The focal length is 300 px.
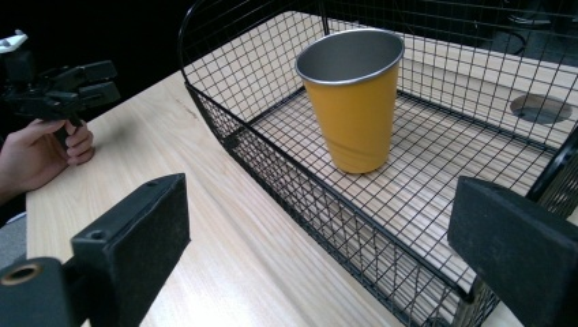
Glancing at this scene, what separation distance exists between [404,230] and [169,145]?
33.4 cm

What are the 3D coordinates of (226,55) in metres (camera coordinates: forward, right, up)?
(0.595, -0.124, 0.218)

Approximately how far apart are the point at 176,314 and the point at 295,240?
0.119 metres

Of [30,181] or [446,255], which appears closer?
[446,255]

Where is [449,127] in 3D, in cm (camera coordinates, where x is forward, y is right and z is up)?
(31.2, 17.0, 3.8)

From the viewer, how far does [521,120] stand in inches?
11.59

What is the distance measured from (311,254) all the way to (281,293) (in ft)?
0.134

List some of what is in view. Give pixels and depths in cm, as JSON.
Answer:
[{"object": "cup", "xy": [355, 102], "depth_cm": 22.2}]

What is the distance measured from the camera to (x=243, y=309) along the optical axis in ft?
0.784

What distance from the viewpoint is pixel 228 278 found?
0.261m

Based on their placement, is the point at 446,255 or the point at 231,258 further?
the point at 231,258

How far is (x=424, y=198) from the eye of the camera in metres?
0.265

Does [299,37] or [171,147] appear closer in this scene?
[171,147]

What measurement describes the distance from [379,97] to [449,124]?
138 millimetres

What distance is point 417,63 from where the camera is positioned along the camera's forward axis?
0.404m

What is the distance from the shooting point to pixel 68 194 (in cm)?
40.9

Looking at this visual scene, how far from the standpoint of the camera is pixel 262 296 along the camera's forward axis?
243mm

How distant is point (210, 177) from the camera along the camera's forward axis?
35.7cm
